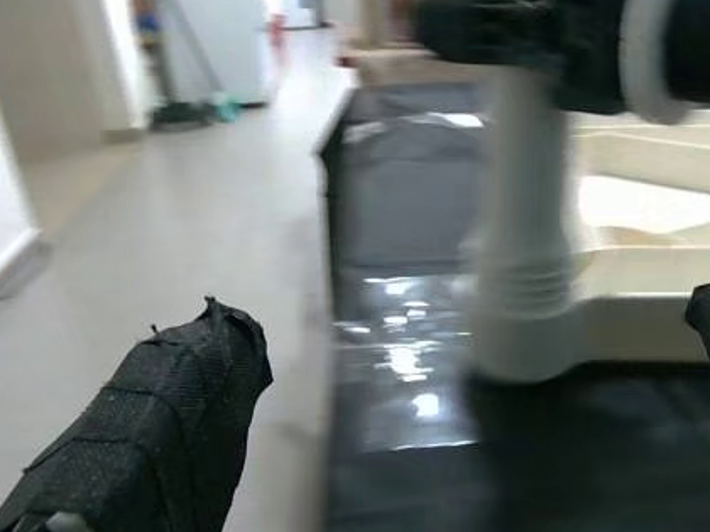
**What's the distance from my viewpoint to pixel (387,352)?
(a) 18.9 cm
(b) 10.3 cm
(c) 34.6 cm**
c

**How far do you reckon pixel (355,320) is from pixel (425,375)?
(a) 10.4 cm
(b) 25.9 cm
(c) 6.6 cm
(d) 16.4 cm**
c

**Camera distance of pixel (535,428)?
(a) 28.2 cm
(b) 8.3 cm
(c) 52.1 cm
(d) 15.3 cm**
a

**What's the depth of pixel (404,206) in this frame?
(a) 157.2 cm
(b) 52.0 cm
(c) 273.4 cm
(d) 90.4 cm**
b

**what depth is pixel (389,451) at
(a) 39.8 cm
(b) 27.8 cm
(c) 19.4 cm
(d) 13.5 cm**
b

